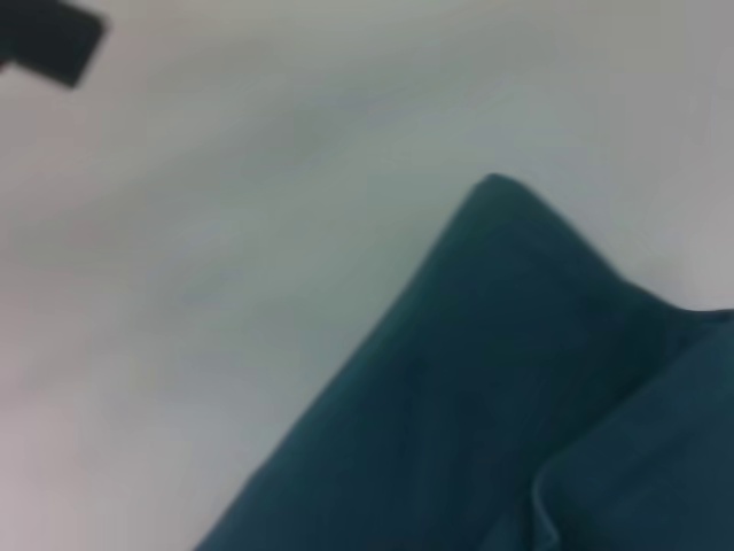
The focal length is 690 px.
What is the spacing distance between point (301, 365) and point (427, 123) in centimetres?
13.4

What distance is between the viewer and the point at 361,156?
315 mm

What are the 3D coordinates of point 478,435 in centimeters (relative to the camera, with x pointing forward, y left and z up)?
(24.1, -3.6, -5.5)

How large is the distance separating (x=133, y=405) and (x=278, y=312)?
0.062 m

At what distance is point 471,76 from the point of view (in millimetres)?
342

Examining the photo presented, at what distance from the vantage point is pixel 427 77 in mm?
341

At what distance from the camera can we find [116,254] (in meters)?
0.288

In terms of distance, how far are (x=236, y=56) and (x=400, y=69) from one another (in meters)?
0.082

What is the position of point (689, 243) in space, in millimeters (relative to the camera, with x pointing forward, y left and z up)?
(292, -131, 14)

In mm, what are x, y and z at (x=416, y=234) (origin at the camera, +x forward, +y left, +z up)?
(291, -18, 18)

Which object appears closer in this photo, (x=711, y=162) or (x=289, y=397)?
(x=289, y=397)

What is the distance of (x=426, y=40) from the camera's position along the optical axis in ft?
1.163

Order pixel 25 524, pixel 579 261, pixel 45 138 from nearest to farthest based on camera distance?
pixel 25 524
pixel 579 261
pixel 45 138

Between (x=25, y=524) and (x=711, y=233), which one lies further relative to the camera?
(x=711, y=233)

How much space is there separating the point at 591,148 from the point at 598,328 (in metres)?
0.098

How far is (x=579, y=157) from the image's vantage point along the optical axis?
31.5cm

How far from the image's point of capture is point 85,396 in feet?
0.835

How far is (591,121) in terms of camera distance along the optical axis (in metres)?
0.327

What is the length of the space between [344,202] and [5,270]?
141 mm

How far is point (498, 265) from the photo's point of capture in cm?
27.1

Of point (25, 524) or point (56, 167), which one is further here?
point (56, 167)

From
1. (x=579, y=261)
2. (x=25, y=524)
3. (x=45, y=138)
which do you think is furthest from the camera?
(x=45, y=138)

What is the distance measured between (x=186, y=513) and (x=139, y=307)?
0.277 feet
